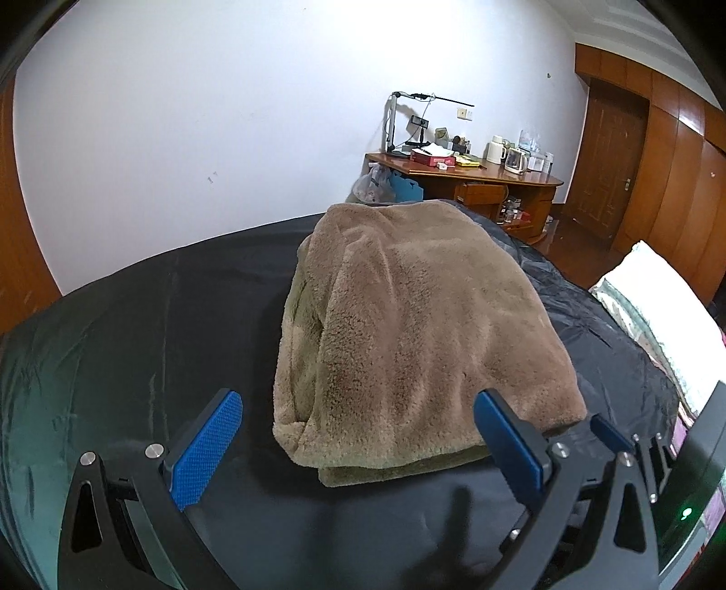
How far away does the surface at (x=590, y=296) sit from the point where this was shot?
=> about 377 millimeters
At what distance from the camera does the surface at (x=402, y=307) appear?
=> about 213 millimeters
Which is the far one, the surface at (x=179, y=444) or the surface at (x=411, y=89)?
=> the surface at (x=411, y=89)
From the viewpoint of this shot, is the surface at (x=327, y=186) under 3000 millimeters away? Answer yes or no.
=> yes
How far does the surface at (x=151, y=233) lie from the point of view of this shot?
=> about 1148 millimeters
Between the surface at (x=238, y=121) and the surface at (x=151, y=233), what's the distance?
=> about 745 millimeters
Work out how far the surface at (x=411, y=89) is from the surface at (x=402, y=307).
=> about 1775 millimeters
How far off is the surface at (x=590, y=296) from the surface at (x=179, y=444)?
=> about 567 millimeters
